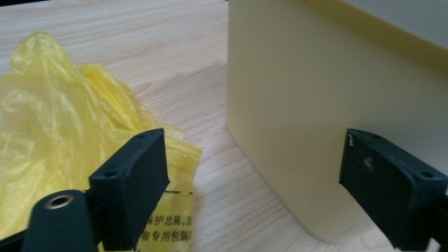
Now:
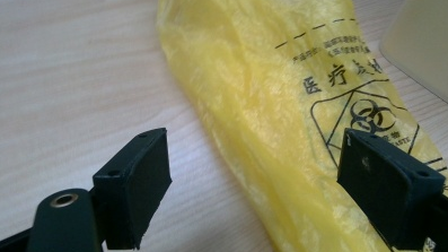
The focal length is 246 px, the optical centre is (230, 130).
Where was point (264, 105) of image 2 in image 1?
hidden
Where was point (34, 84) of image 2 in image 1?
out of view
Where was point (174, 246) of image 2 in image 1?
out of view
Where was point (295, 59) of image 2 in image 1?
hidden
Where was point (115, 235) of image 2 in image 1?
on the gripper
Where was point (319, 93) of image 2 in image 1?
hidden
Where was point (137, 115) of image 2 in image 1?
out of view
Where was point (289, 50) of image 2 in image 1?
hidden
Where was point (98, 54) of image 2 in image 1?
out of view
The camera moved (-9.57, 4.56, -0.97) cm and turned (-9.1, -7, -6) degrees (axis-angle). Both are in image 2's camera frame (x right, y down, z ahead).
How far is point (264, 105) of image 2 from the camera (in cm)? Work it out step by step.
Match in image 1: hidden, so can't triangulate
Depth ~ 17.4 cm
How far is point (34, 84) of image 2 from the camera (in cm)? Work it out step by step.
Match in image 1: out of view, so can't triangulate
Depth ~ 18.1 cm
